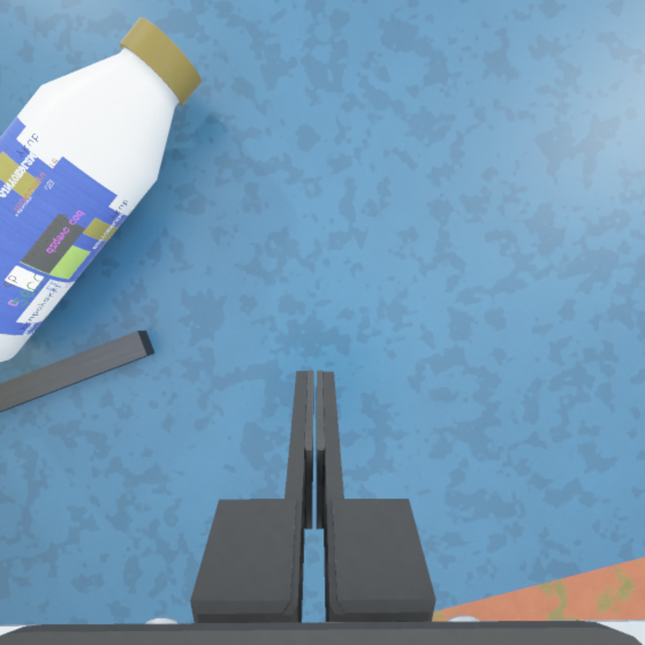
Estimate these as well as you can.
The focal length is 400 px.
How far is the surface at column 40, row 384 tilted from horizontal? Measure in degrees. 0
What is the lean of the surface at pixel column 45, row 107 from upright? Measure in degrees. 77
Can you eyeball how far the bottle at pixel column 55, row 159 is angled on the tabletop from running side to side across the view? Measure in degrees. 50
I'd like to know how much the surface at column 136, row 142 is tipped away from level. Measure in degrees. 63
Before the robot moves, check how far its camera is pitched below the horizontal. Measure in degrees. 89
